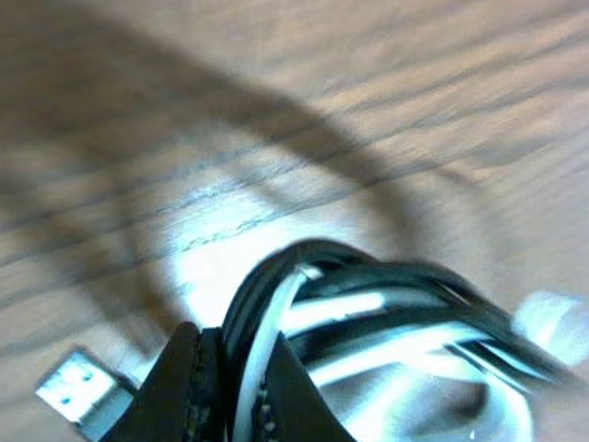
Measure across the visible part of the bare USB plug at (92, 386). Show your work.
Actual size ≈ 2.1 cm
Opposite edges: (65, 417), (108, 369)
Size in pixels = √((108 − 65)² + (417 − 369)²) = 64 px
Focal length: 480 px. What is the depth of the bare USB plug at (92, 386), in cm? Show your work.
Depth = focal length × actual size ÷ size in pixels = 480 × 2.1 ÷ 64 = 15.8 cm
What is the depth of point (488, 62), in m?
0.169
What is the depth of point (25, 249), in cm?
14.2
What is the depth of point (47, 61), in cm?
13.3
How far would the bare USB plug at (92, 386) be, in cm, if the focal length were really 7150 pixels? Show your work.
Depth = focal length × actual size ÷ size in pixels = 7150 × 2.1 ÷ 64 = 234.6 cm
